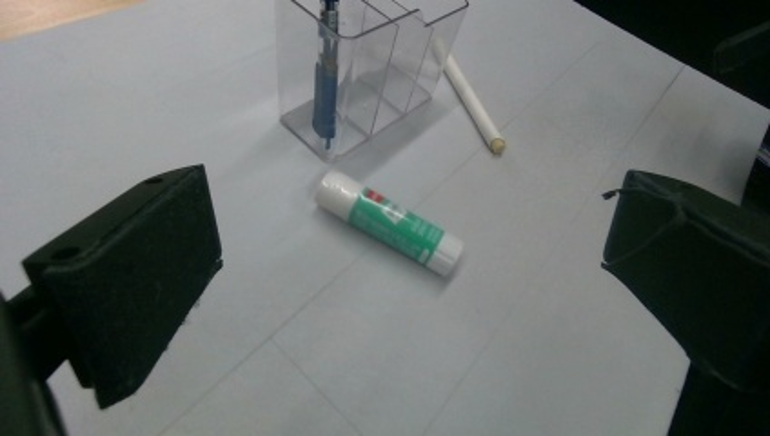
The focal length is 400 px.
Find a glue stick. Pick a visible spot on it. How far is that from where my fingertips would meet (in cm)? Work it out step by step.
Where the fingertips would meet: at (402, 201), depth ≈ 10.8 cm
Glue stick: at (355, 202), depth ≈ 24.3 cm
Forward = object depth − fingertip depth = 24.3 − 10.8 = 13.5 cm
Right of the fingertips ≈ -2.3 cm
Down from the fingertips ≈ -0.5 cm
Distance = √(forward² + right² + down²) = √(13.5² + (-2.3)² + (-0.5)²) = 13.7 cm
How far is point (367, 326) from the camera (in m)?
0.23
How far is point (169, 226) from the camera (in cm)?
7.1
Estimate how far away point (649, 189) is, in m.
0.08
